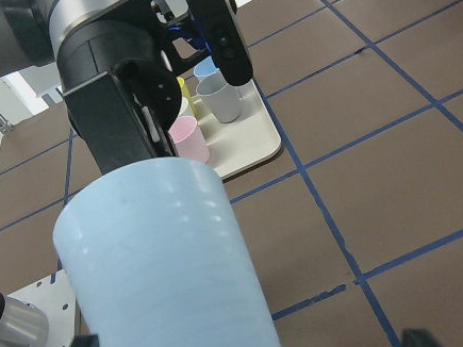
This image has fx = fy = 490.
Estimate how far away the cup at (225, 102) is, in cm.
107.4
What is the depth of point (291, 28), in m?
1.180
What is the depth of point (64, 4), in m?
0.347
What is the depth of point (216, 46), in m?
0.322
